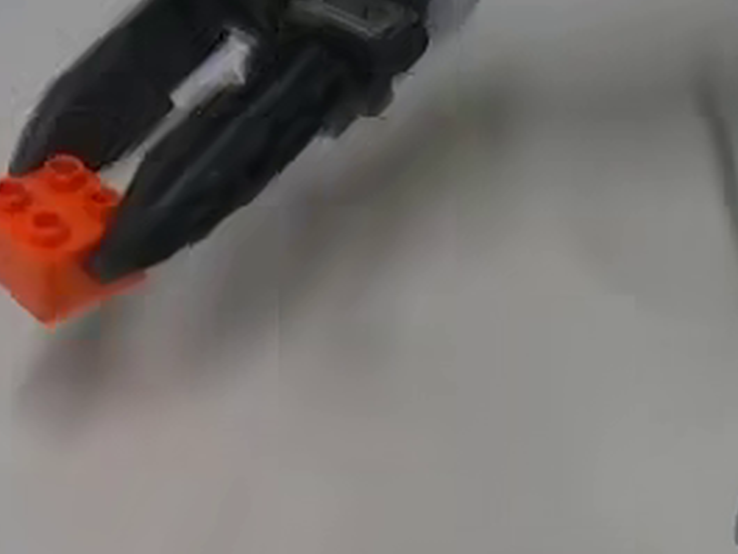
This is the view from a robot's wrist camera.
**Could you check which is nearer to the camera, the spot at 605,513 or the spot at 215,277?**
the spot at 605,513

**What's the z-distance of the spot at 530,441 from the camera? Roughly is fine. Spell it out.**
twenty-five centimetres

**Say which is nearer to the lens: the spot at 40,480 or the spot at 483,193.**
the spot at 40,480

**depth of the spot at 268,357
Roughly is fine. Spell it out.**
twenty-eight centimetres

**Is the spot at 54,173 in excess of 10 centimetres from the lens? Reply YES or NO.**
YES

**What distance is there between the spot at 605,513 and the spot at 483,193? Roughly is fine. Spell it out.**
thirteen centimetres

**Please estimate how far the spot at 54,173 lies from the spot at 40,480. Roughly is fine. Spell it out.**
seven centimetres

